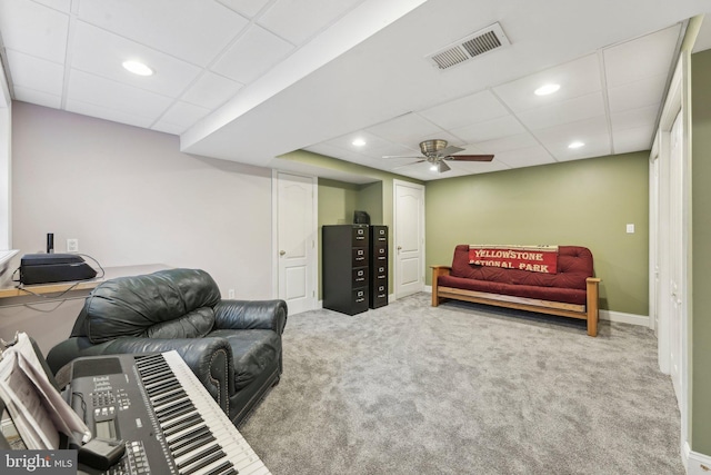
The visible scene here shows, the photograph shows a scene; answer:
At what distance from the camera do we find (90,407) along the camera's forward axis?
2.58 ft

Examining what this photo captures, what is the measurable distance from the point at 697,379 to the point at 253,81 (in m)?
3.16

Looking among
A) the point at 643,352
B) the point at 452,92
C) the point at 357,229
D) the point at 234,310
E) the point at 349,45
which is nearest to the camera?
the point at 349,45

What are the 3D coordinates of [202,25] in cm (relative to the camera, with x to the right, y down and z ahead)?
(-83, -116, 161)

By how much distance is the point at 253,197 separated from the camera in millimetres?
4012

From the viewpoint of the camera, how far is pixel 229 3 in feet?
4.84

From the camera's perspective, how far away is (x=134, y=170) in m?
3.04

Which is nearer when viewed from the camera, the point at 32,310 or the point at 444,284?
the point at 32,310

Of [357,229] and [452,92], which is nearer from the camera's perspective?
[452,92]

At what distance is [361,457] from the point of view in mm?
1625

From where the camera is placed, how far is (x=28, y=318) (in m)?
2.31

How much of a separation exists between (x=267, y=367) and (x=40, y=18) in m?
2.35

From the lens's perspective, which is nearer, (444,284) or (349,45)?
(349,45)

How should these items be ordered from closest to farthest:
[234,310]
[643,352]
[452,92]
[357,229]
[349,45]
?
[349,45]
[452,92]
[234,310]
[643,352]
[357,229]

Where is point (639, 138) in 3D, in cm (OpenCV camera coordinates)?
(318, -111, 332)

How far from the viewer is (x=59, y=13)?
1520 mm

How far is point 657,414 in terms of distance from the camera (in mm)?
1983

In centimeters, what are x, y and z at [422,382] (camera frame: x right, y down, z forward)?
(55, 118, 243)

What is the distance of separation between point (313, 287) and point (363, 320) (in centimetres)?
109

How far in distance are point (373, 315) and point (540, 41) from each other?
364 cm

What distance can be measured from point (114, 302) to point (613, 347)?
4456 mm

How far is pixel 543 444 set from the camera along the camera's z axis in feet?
5.68

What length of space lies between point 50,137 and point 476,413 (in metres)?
4.11
